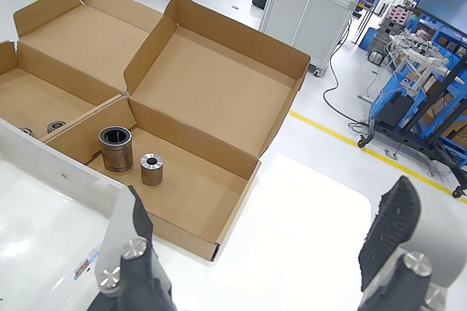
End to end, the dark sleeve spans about 3.3 inches.
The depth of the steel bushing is 16.3 inches.
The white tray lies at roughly 14.2 inches from the camera.
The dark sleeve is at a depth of 15.8 inches.
